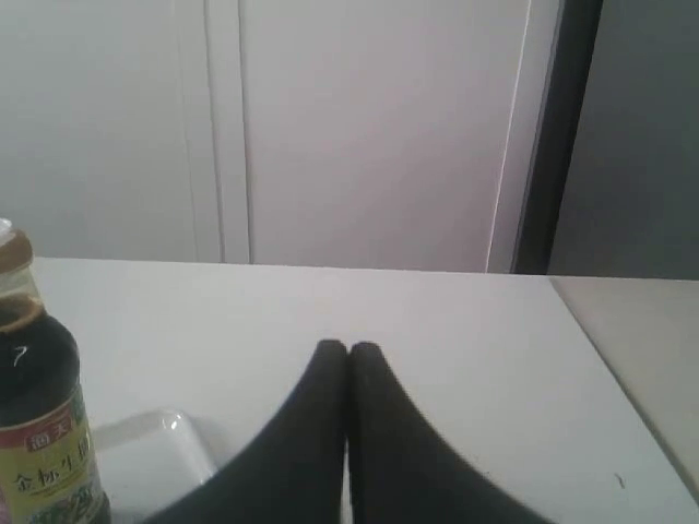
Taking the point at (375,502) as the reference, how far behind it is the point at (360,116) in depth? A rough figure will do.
About 88 cm

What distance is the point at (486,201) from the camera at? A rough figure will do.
About 101 cm

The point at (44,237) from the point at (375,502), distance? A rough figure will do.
About 114 cm

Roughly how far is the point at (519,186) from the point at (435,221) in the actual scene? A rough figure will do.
About 17 cm

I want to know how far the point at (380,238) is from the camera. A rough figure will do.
About 104 cm

